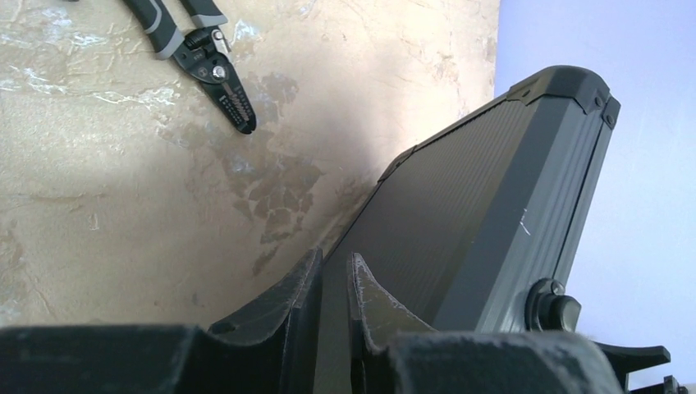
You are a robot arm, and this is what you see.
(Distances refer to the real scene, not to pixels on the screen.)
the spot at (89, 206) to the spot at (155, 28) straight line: 11 cm
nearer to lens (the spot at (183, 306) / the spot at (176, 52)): The spot at (176, 52)
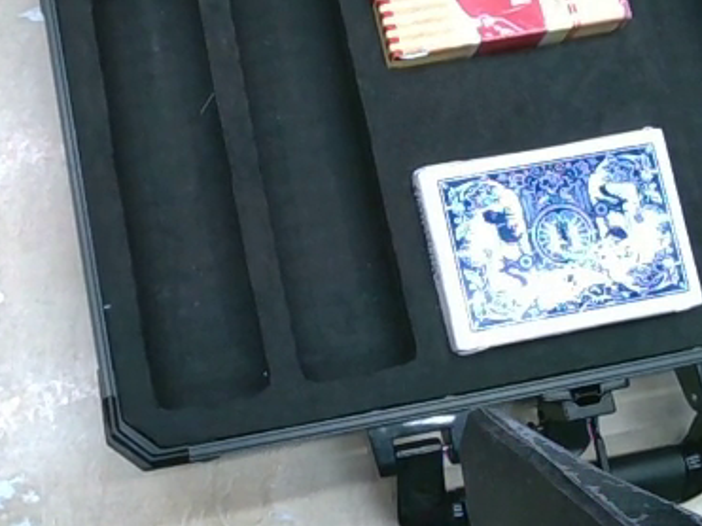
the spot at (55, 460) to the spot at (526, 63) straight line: 24 cm
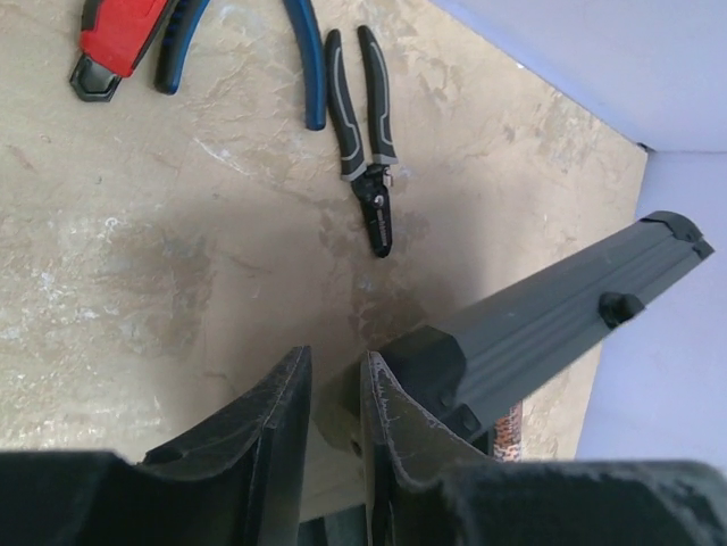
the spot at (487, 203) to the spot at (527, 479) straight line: 51 cm
